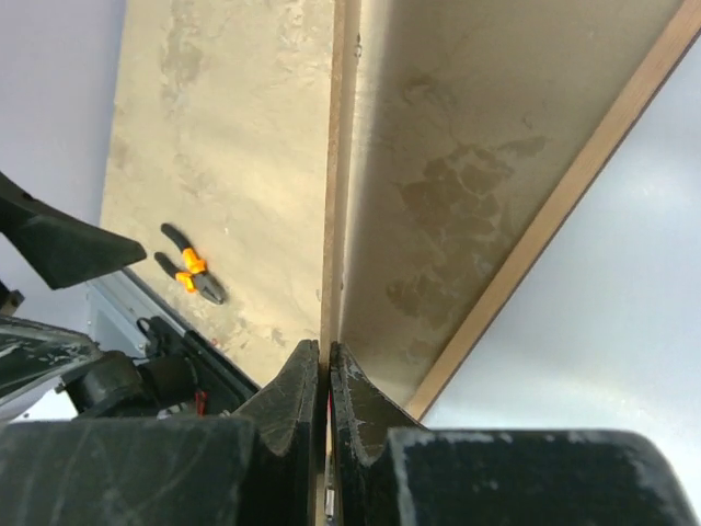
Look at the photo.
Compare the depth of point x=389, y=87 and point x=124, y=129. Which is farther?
point x=124, y=129

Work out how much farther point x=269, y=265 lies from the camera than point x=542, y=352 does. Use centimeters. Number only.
15.9

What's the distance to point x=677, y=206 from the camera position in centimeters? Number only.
28.4

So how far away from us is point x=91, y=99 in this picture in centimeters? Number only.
64.8

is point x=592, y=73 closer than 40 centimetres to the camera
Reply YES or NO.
YES.

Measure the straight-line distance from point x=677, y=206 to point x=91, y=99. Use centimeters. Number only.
69.0

